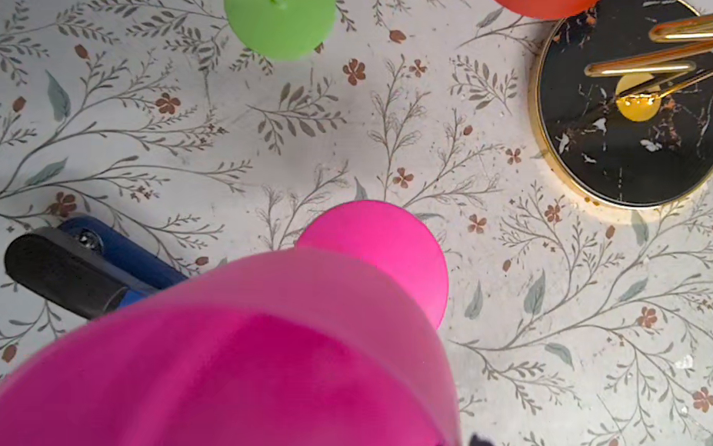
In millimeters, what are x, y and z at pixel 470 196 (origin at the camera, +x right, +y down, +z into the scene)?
(85, -18, 370)

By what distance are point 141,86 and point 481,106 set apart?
0.236m

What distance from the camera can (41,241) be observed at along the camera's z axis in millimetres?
334

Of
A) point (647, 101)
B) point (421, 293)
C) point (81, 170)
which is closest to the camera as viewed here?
point (421, 293)

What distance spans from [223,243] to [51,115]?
5.40 inches

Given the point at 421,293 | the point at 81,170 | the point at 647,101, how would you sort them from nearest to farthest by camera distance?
1. the point at 421,293
2. the point at 647,101
3. the point at 81,170

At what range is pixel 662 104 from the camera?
33.7 centimetres

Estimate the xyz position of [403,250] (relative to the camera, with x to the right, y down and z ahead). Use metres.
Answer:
(0.023, 0.011, 0.232)

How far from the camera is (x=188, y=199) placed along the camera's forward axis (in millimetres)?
385

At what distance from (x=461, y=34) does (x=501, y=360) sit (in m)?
0.226

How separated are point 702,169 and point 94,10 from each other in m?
0.441

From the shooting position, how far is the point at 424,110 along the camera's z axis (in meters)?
0.371

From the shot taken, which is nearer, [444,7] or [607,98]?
[607,98]

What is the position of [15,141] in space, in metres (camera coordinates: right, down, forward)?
(-0.218, -0.053, 0.392)

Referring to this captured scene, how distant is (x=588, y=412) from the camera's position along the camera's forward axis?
1.211 ft

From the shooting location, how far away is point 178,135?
0.384 m

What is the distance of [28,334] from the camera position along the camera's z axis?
0.396 metres

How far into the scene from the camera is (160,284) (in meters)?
0.375

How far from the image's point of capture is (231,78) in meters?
0.380

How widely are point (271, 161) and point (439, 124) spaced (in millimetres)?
121

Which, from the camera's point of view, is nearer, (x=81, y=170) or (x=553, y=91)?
(x=553, y=91)

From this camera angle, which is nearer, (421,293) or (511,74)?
(421,293)

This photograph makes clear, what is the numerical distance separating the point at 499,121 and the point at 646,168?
0.112 meters
